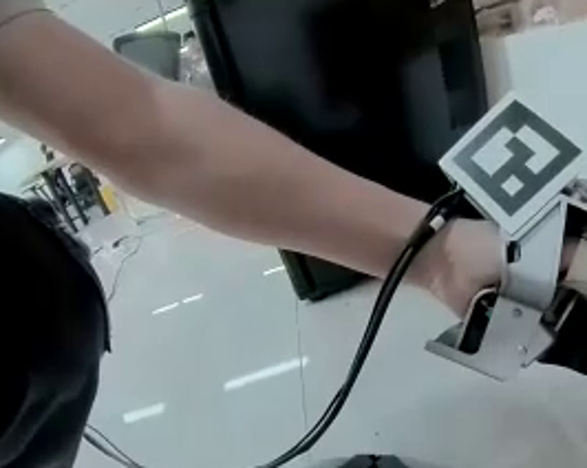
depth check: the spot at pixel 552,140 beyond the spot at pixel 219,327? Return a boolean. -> false
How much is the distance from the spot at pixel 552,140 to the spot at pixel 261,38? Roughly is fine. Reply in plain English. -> distance from the spot at pixel 552,140 to the spot at pixel 261,38 is roughly 39 cm
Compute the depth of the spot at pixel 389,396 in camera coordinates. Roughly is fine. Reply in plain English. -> The image puts the spot at pixel 389,396 at a depth of 34 cm.
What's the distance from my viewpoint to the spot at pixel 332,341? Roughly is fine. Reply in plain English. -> The depth of the spot at pixel 332,341 is 46 cm.
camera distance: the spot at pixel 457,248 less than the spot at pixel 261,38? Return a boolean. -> true
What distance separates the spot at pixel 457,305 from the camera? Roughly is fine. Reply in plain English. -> In camera coordinates, the spot at pixel 457,305 has a depth of 19 cm.
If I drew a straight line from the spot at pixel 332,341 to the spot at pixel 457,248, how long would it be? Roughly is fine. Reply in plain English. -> Measured point to point, the spot at pixel 332,341 and the spot at pixel 457,248 are 31 cm apart.
